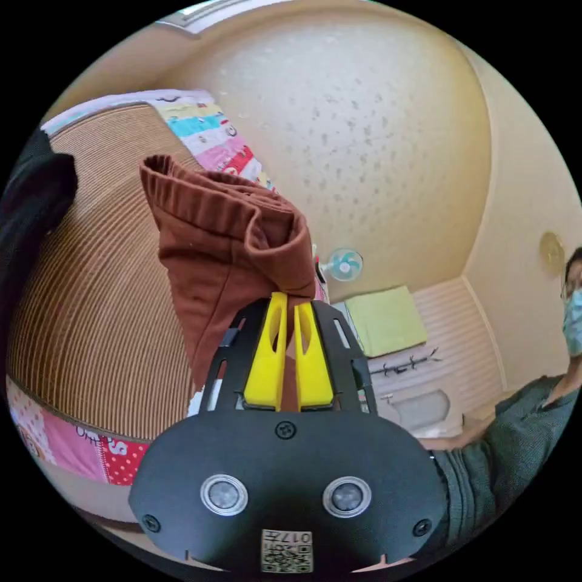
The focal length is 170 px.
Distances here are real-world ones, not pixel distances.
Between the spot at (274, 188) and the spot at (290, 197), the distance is 149 mm.
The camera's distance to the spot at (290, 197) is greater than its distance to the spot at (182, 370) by 922 mm.
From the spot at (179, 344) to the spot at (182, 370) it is 56 mm.
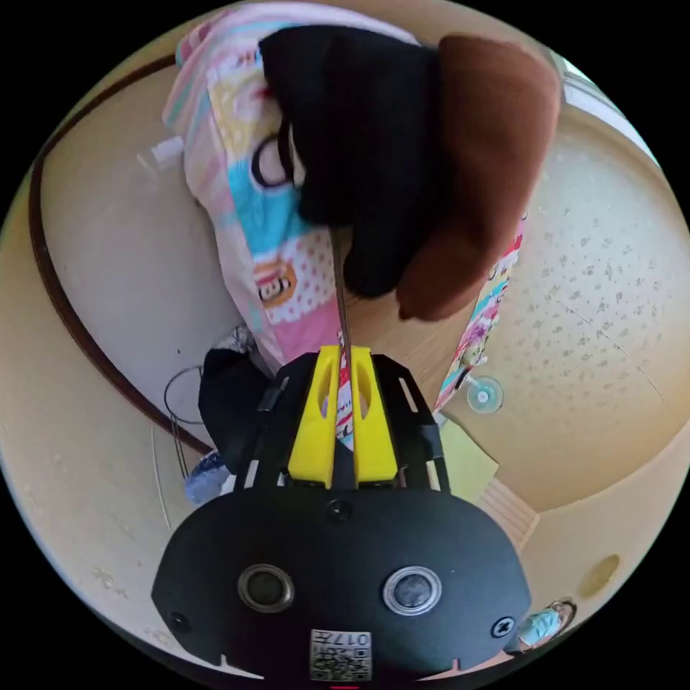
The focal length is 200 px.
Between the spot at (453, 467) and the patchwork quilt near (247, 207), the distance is 2755 mm.
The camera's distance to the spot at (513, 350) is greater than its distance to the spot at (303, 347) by 966 mm.
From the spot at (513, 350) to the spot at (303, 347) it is 1744 mm.
